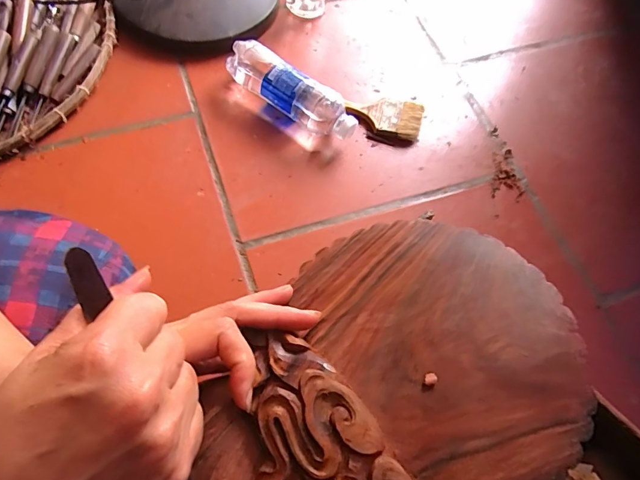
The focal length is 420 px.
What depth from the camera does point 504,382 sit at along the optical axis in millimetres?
231

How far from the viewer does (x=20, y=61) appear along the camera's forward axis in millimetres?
558

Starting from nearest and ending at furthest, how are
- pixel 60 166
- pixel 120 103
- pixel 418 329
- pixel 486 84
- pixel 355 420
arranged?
1. pixel 355 420
2. pixel 418 329
3. pixel 60 166
4. pixel 120 103
5. pixel 486 84

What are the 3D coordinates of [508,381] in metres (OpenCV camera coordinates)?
(0.098, 0.074, 0.231)

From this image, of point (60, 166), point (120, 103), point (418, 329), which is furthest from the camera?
point (120, 103)

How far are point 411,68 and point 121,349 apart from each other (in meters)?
0.664

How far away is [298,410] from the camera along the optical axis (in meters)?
0.225

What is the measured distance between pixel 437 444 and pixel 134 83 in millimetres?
632

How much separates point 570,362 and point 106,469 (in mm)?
225

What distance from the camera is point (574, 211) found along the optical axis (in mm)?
601

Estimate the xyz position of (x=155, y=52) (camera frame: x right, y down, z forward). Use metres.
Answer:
(-0.257, -0.292, 0.637)

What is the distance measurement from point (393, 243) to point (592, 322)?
1.276 ft

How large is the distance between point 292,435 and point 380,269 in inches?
4.49

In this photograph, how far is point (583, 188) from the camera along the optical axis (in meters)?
0.617

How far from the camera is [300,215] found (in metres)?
0.555

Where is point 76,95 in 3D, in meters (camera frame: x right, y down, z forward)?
(-0.341, -0.202, 0.564)

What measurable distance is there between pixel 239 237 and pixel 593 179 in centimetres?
49.8

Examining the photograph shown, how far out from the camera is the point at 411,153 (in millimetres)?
621

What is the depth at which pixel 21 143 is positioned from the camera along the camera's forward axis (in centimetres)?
53.6

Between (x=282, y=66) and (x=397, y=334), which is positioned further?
(x=282, y=66)

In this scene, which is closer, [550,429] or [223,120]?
[550,429]

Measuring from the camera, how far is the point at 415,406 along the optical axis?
0.751 feet

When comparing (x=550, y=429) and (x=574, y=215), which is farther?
(x=574, y=215)
